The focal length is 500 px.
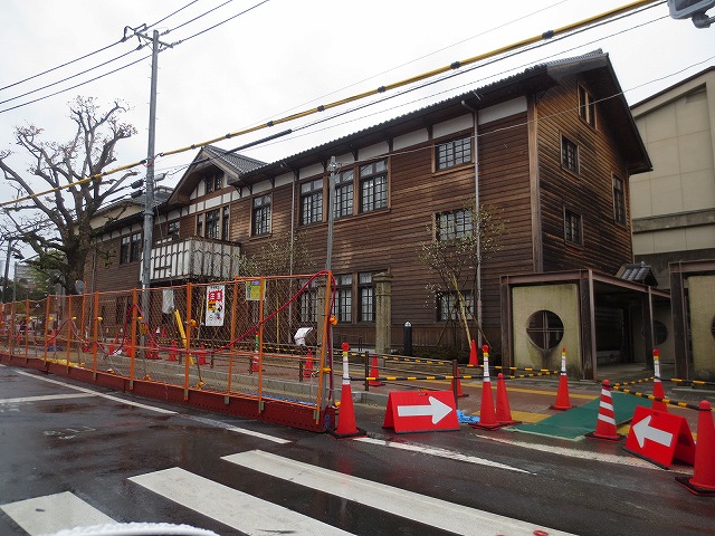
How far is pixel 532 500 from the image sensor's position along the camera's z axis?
4680 millimetres

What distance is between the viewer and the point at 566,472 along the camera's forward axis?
5.66 m

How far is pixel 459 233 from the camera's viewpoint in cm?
1766

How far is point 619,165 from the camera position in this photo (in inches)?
933

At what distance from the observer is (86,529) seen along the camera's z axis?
1.28 meters

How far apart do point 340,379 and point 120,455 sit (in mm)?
6521

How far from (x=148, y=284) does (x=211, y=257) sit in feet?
26.0

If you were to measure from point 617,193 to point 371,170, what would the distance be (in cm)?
1188

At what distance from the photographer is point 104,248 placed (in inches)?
1436

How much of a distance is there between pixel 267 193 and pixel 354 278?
769cm

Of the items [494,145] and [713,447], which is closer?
[713,447]

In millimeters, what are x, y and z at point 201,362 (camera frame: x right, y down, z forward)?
(-3657, 2215, 11641)

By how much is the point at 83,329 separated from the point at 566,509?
12.8 metres

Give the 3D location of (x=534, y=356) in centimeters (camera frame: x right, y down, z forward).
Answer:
(492, 247, 1378)

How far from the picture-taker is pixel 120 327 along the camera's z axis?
1244 cm

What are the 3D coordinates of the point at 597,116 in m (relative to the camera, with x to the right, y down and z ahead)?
(10.45, -6.60, 21.62)

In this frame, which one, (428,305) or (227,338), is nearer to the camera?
(227,338)

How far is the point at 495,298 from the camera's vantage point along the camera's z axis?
16359mm

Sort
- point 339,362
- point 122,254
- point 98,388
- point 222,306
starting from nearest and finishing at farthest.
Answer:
point 222,306
point 98,388
point 339,362
point 122,254

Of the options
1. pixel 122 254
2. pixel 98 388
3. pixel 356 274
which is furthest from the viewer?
pixel 122 254

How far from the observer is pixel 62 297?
14.5 metres

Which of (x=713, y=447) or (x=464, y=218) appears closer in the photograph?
(x=713, y=447)

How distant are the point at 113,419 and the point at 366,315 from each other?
12.6 m
